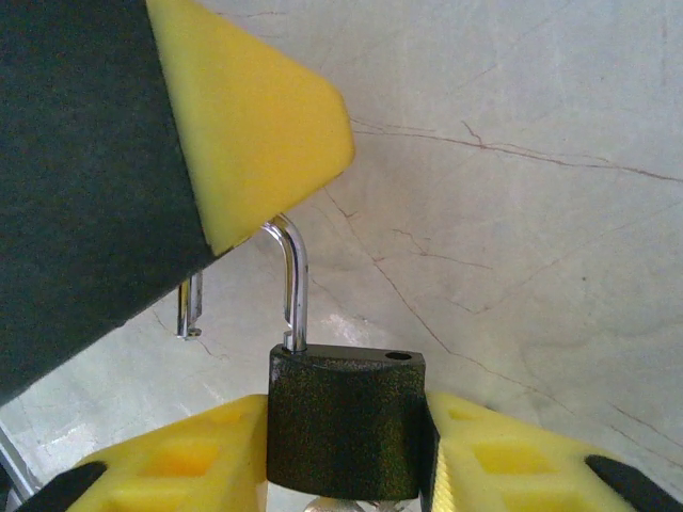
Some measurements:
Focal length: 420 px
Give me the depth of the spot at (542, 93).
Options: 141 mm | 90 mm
90 mm
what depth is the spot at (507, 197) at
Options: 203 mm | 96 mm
96 mm
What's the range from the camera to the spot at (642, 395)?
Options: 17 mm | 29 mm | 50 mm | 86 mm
86 mm
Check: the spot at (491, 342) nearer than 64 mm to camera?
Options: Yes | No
No
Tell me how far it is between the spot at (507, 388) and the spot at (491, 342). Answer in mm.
11 mm
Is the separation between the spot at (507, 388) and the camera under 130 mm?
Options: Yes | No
Yes
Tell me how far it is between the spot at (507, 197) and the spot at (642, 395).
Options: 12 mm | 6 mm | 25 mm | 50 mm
50 mm
